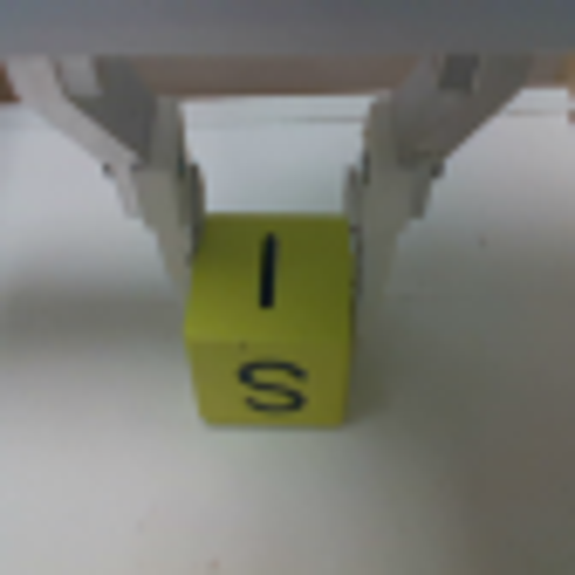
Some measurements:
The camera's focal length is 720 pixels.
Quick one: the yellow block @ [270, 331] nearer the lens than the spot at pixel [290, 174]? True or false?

true

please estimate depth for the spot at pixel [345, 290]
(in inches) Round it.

6 in

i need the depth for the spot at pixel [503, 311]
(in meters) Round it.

0.19 m

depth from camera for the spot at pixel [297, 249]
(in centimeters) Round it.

17 cm

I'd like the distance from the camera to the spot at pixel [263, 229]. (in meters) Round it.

0.17 m

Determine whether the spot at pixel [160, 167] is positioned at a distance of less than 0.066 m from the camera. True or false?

false

